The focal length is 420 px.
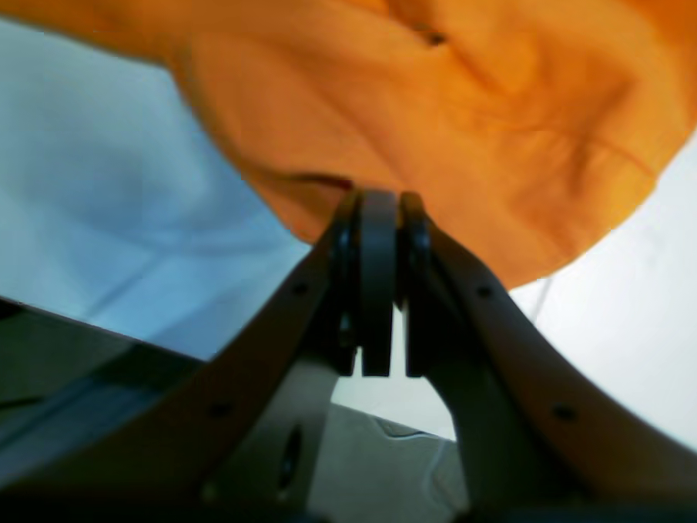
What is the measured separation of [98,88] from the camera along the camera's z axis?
0.650 feet

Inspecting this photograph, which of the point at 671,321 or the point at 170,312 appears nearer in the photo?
the point at 671,321

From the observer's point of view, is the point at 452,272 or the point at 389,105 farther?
the point at 389,105

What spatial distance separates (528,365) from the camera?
0.063m

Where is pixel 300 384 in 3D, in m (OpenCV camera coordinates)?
(-0.008, 0.021, 0.073)

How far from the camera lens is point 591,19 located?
5.73 inches

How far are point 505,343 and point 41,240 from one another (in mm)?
238

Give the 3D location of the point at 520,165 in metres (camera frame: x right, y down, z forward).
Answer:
(0.066, -0.037, 0.156)

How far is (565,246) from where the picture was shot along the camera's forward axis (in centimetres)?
16.2

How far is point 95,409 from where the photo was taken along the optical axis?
0.806ft

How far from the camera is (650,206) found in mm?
160

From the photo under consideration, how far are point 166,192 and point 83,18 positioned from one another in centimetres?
7.7

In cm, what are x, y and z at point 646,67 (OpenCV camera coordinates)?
(10.8, -7.1, 14.2)

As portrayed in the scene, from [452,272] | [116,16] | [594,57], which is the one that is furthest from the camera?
[116,16]

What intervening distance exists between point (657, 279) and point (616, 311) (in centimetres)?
2.1

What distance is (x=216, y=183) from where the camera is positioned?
0.198 meters

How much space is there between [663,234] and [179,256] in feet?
0.708

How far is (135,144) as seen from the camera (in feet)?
0.658

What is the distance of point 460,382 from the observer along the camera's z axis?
0.078 m

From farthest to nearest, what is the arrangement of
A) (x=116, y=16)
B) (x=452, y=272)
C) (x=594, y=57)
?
(x=116, y=16)
(x=594, y=57)
(x=452, y=272)

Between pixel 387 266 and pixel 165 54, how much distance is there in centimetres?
15.1

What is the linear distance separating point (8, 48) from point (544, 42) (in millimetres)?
230

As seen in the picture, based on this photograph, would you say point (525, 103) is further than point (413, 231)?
Yes
